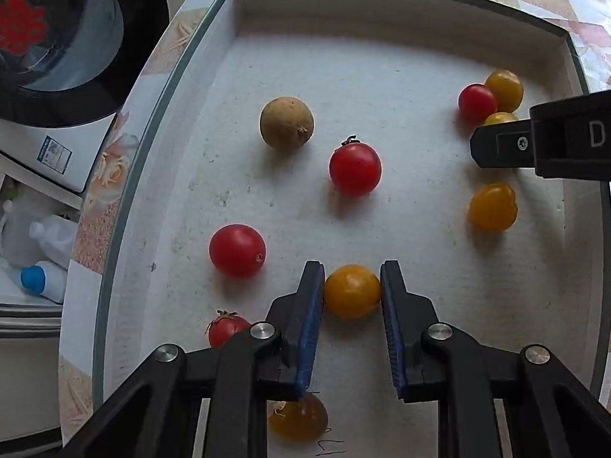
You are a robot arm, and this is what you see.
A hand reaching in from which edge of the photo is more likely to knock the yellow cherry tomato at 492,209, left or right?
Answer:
right
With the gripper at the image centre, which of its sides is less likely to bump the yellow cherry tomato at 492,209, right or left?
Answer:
left
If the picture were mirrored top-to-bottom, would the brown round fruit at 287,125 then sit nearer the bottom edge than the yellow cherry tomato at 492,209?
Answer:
yes
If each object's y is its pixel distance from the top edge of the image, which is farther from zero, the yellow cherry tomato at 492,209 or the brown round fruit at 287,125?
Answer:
the yellow cherry tomato
